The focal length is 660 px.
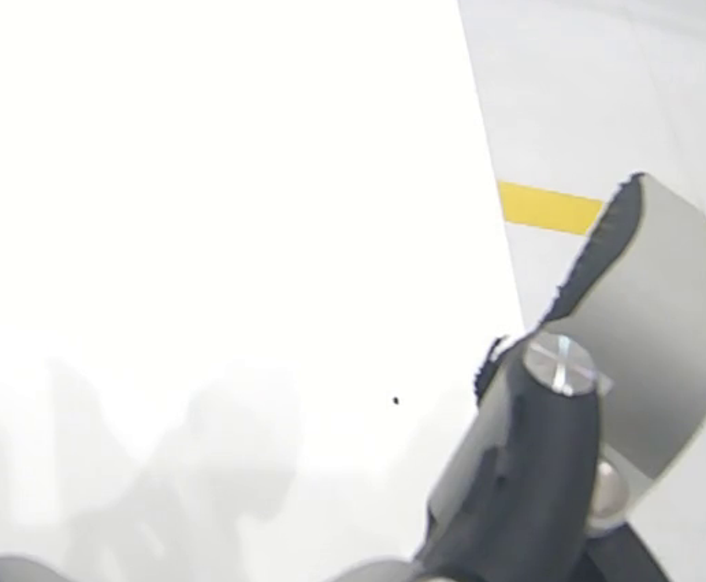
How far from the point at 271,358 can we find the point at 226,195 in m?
0.067

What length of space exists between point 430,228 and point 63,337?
0.152 metres

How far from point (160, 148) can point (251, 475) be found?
5.05 inches

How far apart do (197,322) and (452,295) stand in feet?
0.332

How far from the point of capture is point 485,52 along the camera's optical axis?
1.543 m

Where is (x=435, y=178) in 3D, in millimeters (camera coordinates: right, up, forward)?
(37, 49, 296)

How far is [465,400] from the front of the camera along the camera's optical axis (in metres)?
0.254

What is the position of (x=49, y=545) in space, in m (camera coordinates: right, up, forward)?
(-0.085, -0.074, 0.185)

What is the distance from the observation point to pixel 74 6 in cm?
26.9

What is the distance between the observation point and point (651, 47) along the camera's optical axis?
174.9 cm

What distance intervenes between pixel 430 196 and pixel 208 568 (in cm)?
17.0

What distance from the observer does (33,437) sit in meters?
0.194

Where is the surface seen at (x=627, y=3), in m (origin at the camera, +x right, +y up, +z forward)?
(0.735, 0.763, 1.812)

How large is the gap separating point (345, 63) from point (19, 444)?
0.718 feet

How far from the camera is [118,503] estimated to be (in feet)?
0.646

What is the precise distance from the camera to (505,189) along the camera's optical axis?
4.604 feet

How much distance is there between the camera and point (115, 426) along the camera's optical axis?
0.672 ft

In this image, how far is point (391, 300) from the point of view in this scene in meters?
0.261
